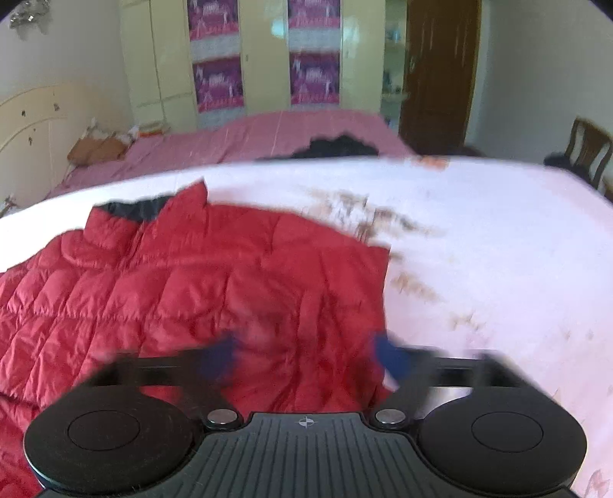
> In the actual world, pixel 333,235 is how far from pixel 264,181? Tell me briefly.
Somewhere around 17.4 cm.
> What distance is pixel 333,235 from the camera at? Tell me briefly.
Maybe 30.2 cm.
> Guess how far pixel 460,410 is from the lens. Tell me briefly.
About 5.7 cm.
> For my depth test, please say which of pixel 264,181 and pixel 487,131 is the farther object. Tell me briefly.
It would be pixel 487,131.
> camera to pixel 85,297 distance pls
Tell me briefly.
Its depth is about 22.5 cm.
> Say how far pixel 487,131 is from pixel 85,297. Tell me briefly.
About 346.5 cm.
